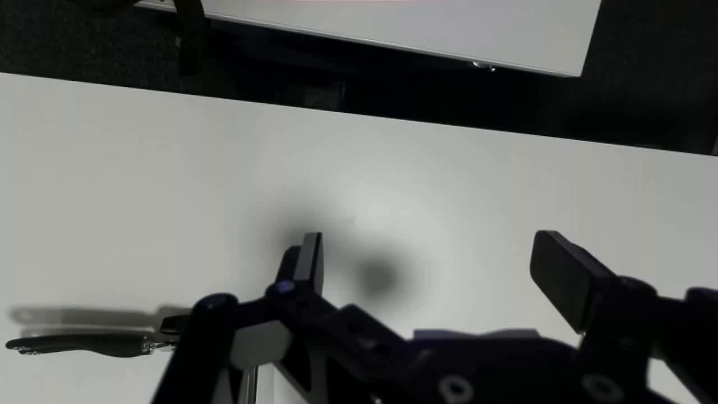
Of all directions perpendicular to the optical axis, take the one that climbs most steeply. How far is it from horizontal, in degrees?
19
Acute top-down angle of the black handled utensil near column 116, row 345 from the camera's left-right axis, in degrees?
8
